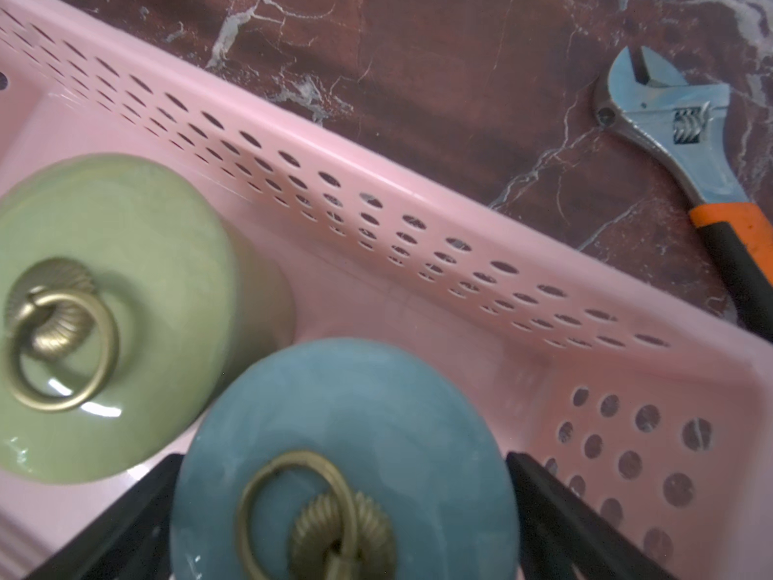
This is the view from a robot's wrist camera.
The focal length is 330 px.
Prompt: Calculate the end-effector-frame translation, excluding approach, that aligns the gripper with the pale green tea canister. A rough figure will do. Don't use digits.
Response: Five centimetres to the left and five centimetres up

Prompt: The pink basket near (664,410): lateral and vertical shift needed to align the TCP? A rough figure will do. Don't use digits.
Response: Ten centimetres to the right and one centimetre up

Prompt: Before grasping the wrench, what lateral and vertical alignment move is needed? A rough figure will do. Don't use digits.
Response: Sixteen centimetres to the right and eight centimetres up

